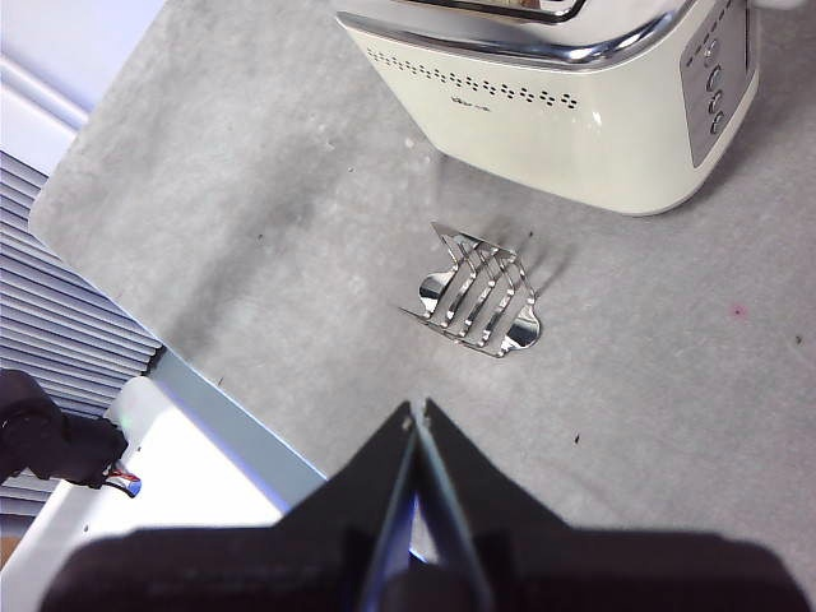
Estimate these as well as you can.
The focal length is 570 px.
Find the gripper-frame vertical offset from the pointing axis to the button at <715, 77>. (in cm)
up by 7.4 cm

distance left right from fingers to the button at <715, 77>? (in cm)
right by 16.6 cm

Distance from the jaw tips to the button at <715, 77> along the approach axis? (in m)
0.242 m

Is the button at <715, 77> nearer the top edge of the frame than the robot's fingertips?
yes

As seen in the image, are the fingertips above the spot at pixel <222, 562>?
yes

